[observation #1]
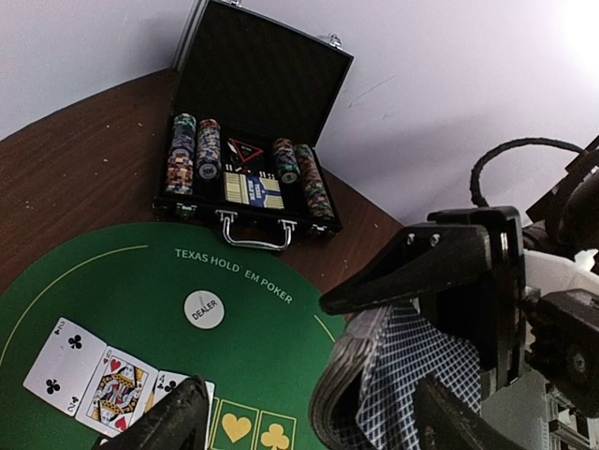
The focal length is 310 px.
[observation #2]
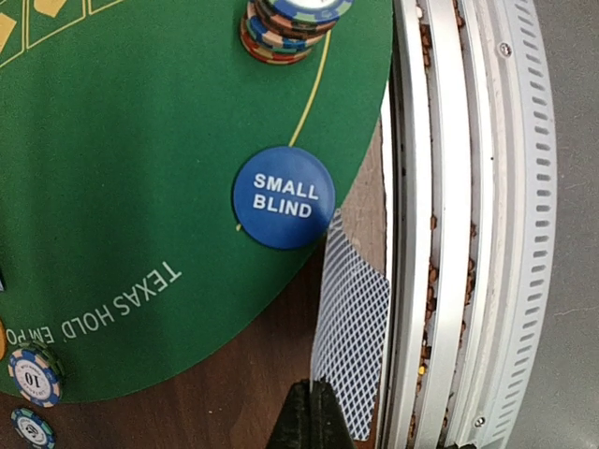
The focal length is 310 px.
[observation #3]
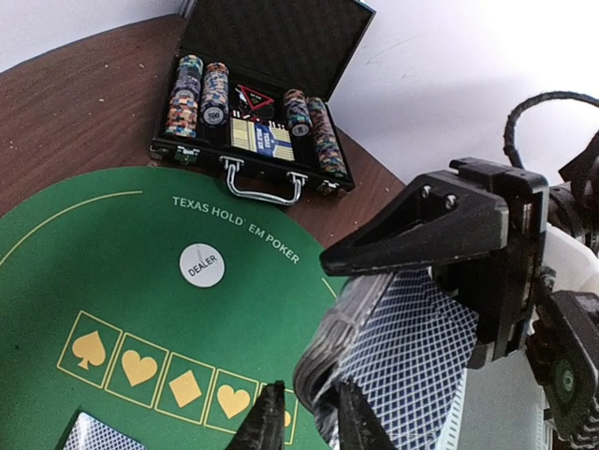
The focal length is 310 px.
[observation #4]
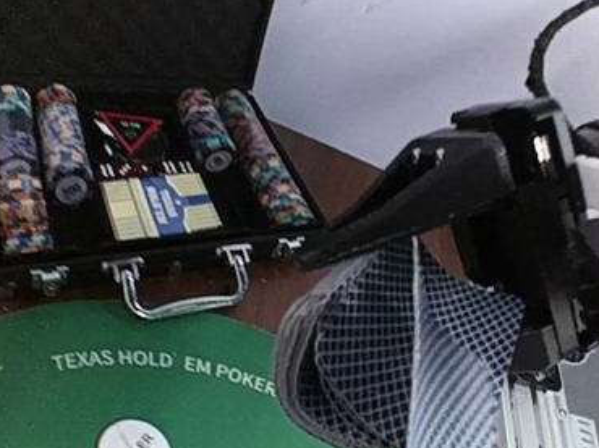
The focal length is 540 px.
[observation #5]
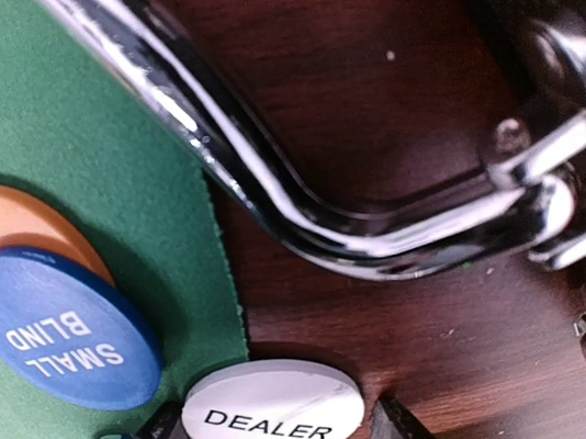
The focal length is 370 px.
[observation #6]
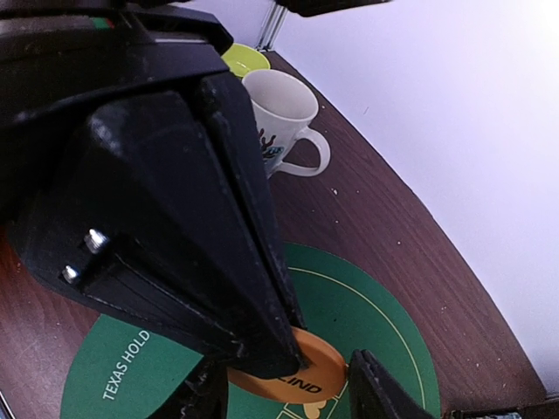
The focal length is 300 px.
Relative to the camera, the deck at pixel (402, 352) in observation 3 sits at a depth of 4.5 in.
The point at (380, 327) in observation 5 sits 3.0 in from the camera.
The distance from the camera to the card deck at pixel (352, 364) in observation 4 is 5.8 in.
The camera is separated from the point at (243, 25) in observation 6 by 23.3 in.
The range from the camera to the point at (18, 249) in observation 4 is 13.7 in.
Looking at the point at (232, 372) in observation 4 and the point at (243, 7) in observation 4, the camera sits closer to the point at (232, 372) in observation 4.
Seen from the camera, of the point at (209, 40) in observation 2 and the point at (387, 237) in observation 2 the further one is the point at (387, 237) in observation 2.
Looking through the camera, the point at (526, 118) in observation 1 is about 20.2 in away.
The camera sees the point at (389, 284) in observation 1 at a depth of 5.1 in.
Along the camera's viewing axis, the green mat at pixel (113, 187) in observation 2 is 5.3 in out.
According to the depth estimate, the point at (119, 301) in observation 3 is 9.6 in from the camera.
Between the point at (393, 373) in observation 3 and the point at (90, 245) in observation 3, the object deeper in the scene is the point at (90, 245) in observation 3.
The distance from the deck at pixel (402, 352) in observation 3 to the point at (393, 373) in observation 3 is 0.5 in.
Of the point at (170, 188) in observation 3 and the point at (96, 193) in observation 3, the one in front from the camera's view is the point at (96, 193) in observation 3.
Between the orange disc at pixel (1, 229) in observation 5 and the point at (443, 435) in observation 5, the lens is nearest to the orange disc at pixel (1, 229) in observation 5.
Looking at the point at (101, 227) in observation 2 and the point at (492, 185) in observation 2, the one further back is the point at (492, 185) in observation 2.
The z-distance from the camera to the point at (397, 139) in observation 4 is 27.2 in.
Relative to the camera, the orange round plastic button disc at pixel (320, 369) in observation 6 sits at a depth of 3.3 in.
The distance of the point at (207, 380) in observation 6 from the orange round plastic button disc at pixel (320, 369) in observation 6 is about 1.4 in.
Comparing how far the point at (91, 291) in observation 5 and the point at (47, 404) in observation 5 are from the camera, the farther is the point at (47, 404) in observation 5.
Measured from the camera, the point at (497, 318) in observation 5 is 3.0 in away.
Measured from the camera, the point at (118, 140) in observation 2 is 5.2 in away.
